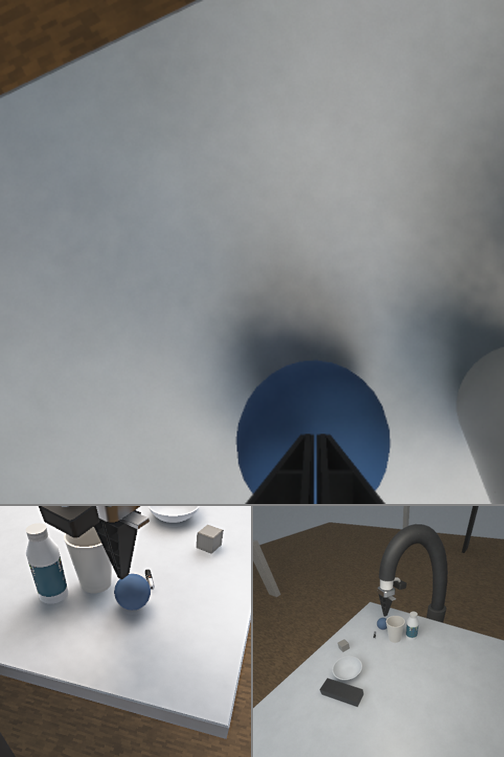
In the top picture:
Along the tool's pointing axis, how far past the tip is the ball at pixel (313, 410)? 1.9 cm.
